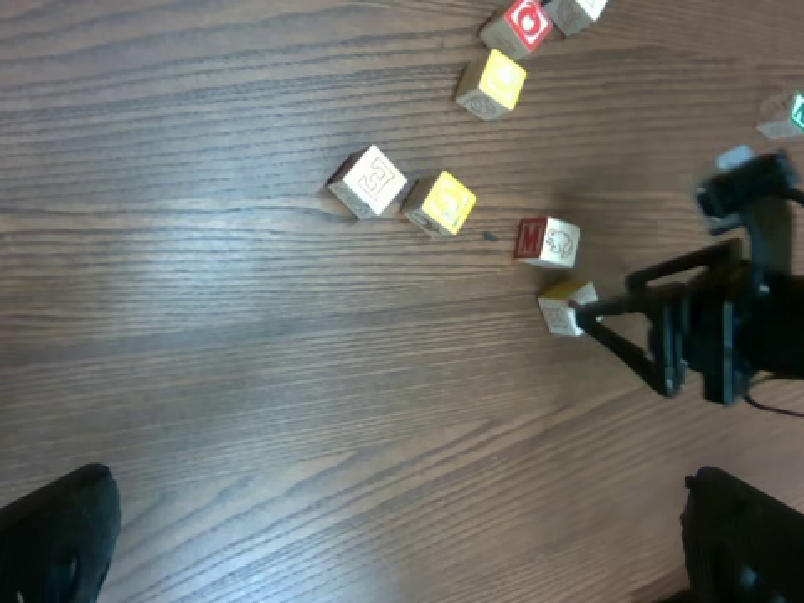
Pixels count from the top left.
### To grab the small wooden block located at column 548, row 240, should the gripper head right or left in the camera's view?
right

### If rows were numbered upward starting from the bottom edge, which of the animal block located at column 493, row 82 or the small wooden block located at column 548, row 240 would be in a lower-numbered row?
the small wooden block

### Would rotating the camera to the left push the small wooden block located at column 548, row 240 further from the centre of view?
yes

